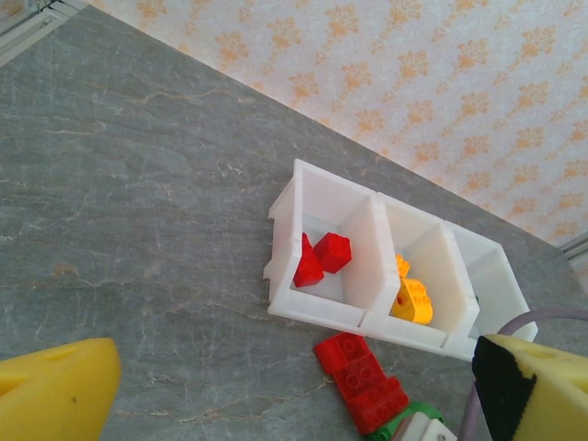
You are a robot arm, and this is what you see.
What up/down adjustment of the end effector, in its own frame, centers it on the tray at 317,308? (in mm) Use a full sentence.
The up/down offset of the tray at 317,308 from the tool axis, in the gripper's frame, is 171 mm down.
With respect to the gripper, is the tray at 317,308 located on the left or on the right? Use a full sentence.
To bring the tool in line with the tray at 317,308, nudge it right.
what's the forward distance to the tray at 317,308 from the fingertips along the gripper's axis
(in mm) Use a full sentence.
Moving straight along its axis, the tool tip reaches the level of the tray at 317,308 after 228 mm.
